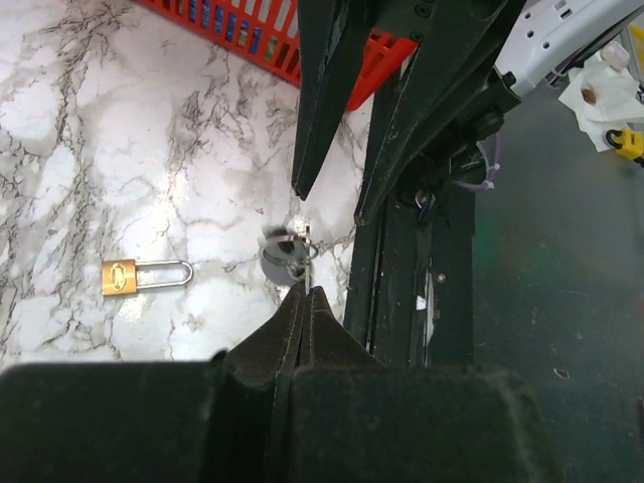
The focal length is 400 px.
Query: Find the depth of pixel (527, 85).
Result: About 378 mm from the camera.
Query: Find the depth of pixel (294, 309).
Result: It's 118 mm away.
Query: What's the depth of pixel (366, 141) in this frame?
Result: Looks like 495 mm.
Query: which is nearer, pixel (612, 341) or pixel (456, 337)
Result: pixel (456, 337)
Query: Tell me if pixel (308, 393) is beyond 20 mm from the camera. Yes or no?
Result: yes
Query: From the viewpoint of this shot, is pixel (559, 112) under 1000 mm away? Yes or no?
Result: yes
